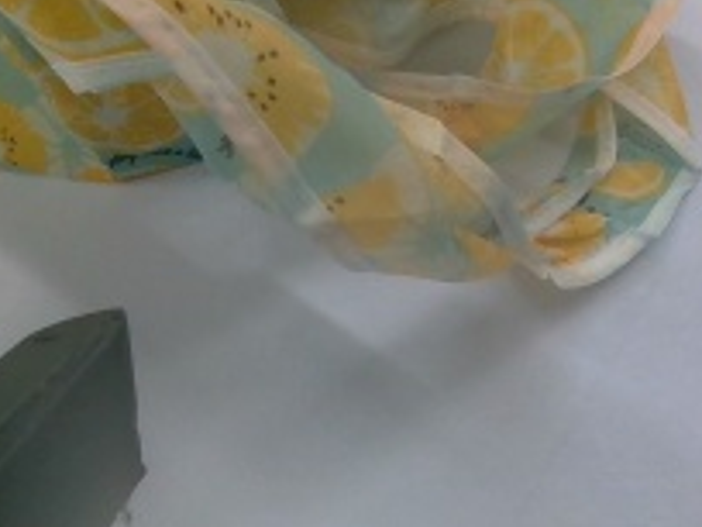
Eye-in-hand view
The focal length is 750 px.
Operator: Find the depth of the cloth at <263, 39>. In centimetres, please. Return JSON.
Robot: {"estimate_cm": 12.3}
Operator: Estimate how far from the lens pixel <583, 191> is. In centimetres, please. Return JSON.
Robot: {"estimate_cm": 24.7}
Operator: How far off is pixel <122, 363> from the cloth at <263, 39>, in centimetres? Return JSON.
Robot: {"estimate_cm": 5.9}
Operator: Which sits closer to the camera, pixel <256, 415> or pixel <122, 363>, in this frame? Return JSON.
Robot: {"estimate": "pixel <122, 363>"}
